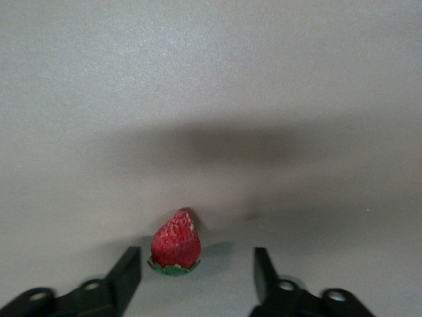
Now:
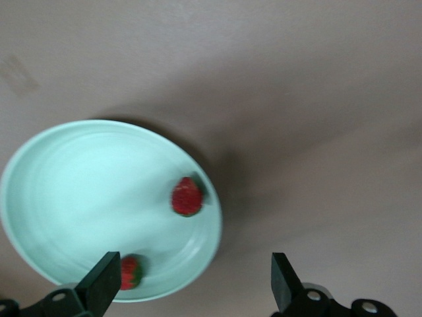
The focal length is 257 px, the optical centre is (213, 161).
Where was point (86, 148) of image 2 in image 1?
out of view
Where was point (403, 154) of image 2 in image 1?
[84, 216]
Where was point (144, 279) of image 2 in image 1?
out of view
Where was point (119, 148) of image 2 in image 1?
out of view
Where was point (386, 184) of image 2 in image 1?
[64, 257]
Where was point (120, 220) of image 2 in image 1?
out of view
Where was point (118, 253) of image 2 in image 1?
on the gripper
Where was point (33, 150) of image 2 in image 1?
out of view
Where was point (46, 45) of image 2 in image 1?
out of view
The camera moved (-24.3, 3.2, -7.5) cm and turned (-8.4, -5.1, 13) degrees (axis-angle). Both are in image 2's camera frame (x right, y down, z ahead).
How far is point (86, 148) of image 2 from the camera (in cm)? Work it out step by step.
In image 1: out of view, so can't triangulate
Estimated depth ≈ 22.9 cm
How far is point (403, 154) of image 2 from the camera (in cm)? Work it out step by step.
In image 1: (84, 216)
Lens distortion: small
With the camera's turn undone = (84, 216) rotated by (8.4, 5.1, -13) degrees = (125, 200)
Parallax in x = 125 - 403 = -278 px
Pixels from centre = 125 - 213 = -88 px
Depth = (focal length × move right - pixels from centre × move ahead) / parallax = (257 × (-24.3) - (-88) × (-7.5)) / (-278) = (-6245.1 - 660) / (-278) = -6905.1 / (-278) = 24.8 cm
